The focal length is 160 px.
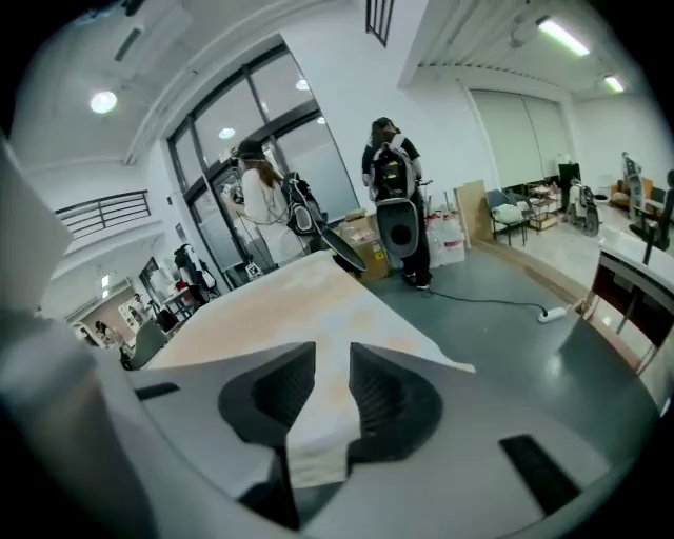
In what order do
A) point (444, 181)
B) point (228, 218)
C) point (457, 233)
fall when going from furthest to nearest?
point (228, 218) > point (444, 181) > point (457, 233)

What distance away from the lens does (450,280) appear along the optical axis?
1.293 metres

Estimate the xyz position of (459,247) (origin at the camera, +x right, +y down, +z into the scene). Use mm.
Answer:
(1291, -181, 1423)

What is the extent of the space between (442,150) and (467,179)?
1.888 feet

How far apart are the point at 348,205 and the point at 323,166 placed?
0.756 m

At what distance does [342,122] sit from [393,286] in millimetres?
2311

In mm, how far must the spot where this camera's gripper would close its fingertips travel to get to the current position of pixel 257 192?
1072

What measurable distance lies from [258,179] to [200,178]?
2.851 metres

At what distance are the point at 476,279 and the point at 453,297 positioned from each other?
1.070ft

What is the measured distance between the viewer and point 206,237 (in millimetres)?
2891

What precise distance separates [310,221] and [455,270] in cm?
146.5

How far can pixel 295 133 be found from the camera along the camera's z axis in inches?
84.34

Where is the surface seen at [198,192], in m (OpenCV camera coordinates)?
(-2.827, -1.497, 2.474)

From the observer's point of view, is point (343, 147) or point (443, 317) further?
point (343, 147)

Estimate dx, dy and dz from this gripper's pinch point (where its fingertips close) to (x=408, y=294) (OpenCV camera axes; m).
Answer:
(0.667, 0.216, 1.279)

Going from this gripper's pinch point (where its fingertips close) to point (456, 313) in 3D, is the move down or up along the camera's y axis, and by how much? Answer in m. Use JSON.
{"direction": "down", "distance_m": 0.291}

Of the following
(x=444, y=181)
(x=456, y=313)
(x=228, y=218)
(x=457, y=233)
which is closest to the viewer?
(x=456, y=313)

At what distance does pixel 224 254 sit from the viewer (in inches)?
118.57

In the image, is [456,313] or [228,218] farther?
[228,218]

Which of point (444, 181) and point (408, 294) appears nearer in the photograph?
point (408, 294)

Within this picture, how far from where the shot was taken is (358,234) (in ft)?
6.638

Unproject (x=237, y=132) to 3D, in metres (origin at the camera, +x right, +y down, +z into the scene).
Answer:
(-1.772, -2.381, 2.063)

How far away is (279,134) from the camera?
84.22 inches

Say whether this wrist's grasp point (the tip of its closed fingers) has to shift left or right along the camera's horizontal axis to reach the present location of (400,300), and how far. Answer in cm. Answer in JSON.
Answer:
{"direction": "right", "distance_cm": 57.8}

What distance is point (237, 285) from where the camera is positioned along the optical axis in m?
3.281

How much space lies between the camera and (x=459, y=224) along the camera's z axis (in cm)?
138.6

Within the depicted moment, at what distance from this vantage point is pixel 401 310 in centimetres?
123.3
